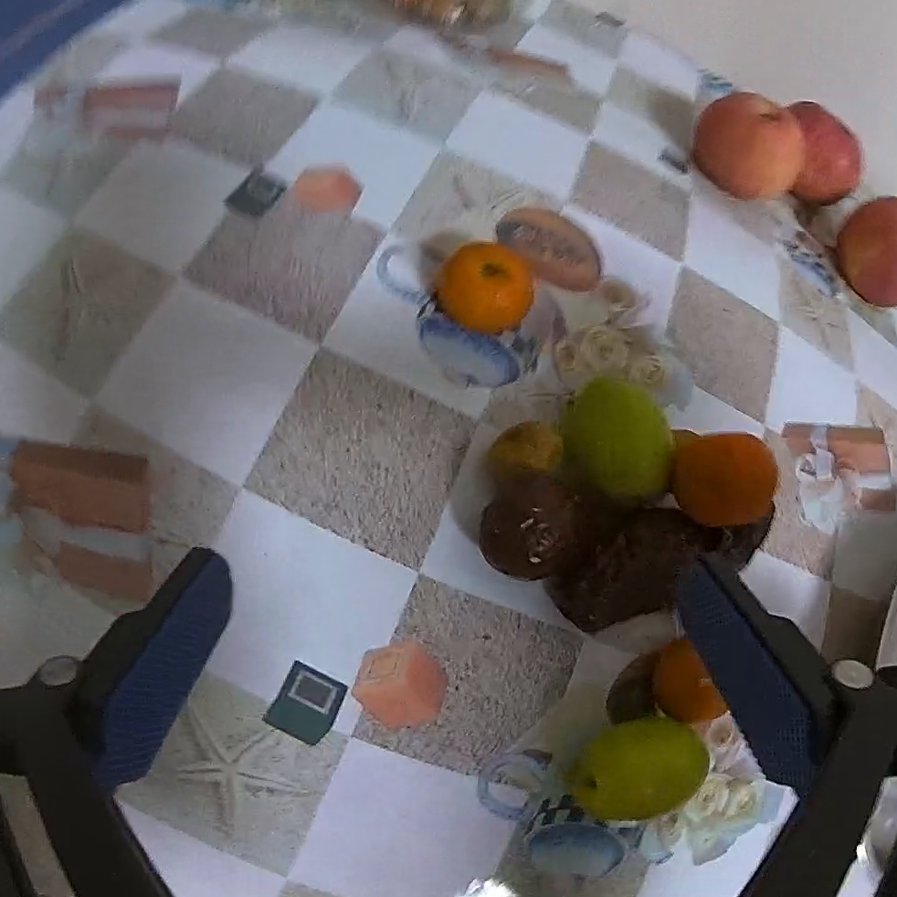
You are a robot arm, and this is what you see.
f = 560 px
If the image were displayed upside down on a monitor, which of the small orange @ 483,287 or the green fruit @ 640,769 would a viewer see further down the screen?
the small orange
If the small orange @ 483,287 were nudged slightly to the right from the camera's view, would the small orange @ 483,287 and the green fruit @ 640,769 end up further apart or closer together?
closer together
If this photo were rotated 90 degrees counterclockwise, would the green fruit @ 640,769 be above or below the small orange @ 483,287?
above
To centre the checkered cloth @ 235,348 in the frame, would a right or left pan of the camera help?
left
